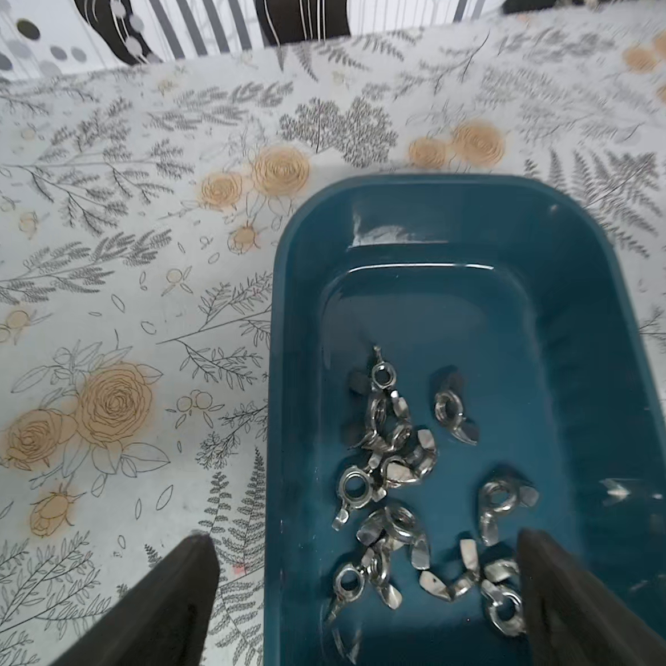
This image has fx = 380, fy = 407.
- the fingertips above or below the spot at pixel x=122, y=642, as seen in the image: above
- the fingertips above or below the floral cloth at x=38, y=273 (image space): below
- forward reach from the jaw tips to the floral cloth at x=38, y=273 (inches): 6
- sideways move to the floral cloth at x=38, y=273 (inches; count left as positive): 8
